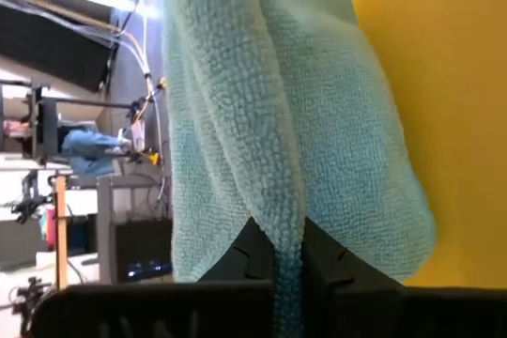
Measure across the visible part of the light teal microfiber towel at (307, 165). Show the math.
Physical span ≈ 9.6 cm
Edge pixels: (173, 171), (409, 161)
Span in pixels = √((409 - 173)² + (171 - 161)²) = 236 px
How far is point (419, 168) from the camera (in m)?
0.135
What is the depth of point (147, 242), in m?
2.397
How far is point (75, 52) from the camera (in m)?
3.759
